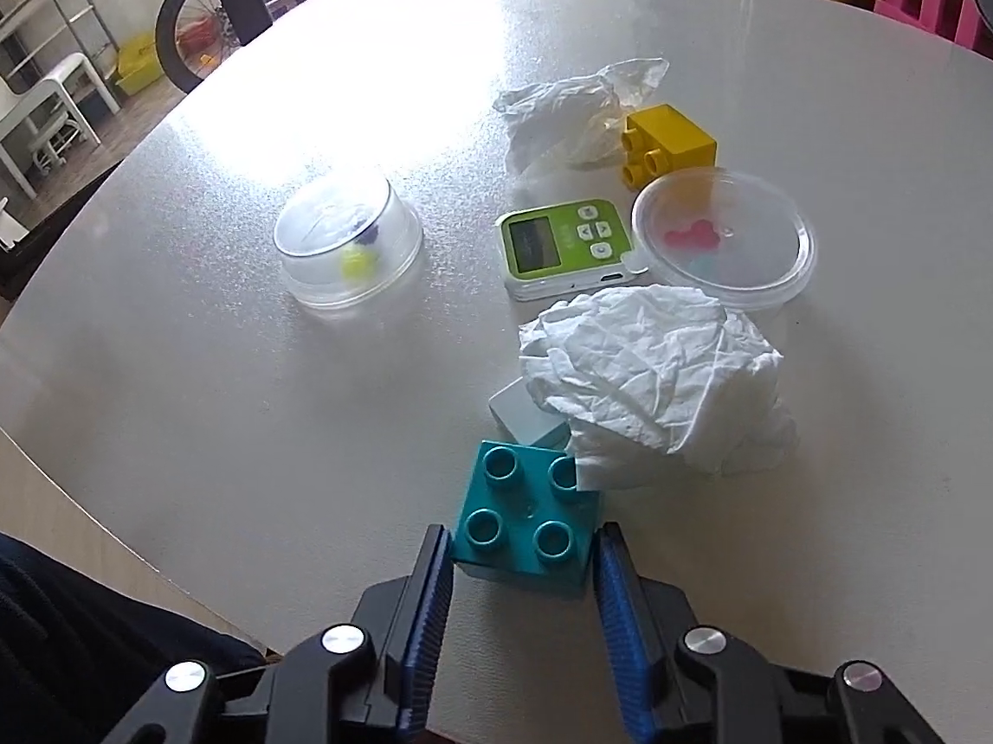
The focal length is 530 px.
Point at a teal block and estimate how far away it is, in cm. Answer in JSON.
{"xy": [525, 521], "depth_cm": 11.9}
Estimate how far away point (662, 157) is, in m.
0.16
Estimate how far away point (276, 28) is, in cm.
40.6
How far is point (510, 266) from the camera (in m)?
0.18
